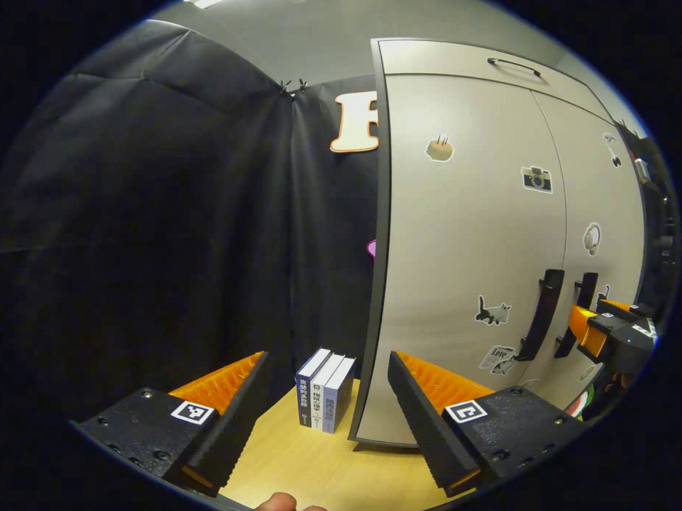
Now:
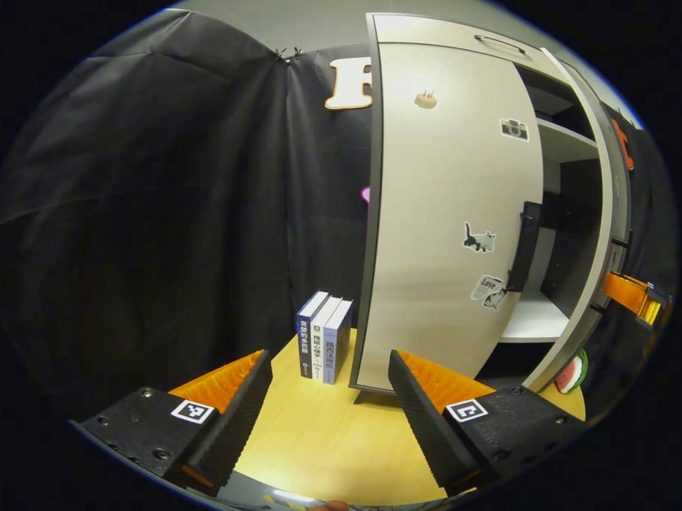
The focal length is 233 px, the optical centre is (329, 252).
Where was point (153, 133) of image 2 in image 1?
[147, 176]
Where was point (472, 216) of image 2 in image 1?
[486, 280]
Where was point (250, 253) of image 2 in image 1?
[250, 304]
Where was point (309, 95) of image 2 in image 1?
[315, 135]
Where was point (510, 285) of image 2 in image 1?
[522, 354]
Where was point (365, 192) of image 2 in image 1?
[371, 246]
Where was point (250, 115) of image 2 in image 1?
[252, 158]
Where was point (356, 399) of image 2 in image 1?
[355, 448]
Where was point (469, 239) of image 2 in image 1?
[482, 312]
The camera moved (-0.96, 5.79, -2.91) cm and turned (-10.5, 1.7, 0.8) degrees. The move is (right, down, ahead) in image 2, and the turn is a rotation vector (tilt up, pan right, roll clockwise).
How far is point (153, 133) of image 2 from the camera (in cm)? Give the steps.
Same point in image 1: (147, 176)
Lens distortion: too large to triangulate
Depth: about 32.2 cm
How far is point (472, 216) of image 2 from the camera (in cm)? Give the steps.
Same point in image 1: (486, 280)
Lens distortion: too large to triangulate
Depth: about 28.5 cm
